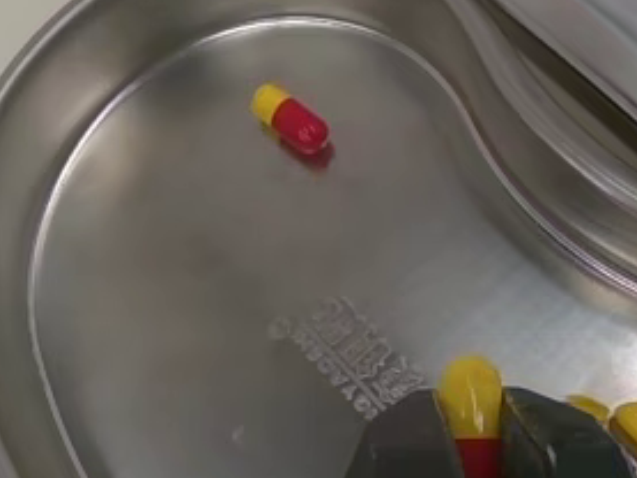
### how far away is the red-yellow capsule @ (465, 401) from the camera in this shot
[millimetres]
100 millimetres

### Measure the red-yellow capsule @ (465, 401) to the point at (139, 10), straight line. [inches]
5.0 inches

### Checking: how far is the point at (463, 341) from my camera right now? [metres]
0.164 metres

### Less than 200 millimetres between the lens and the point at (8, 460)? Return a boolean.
True

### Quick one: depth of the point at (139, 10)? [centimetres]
19.6 centimetres

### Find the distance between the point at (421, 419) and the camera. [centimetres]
8.9 centimetres

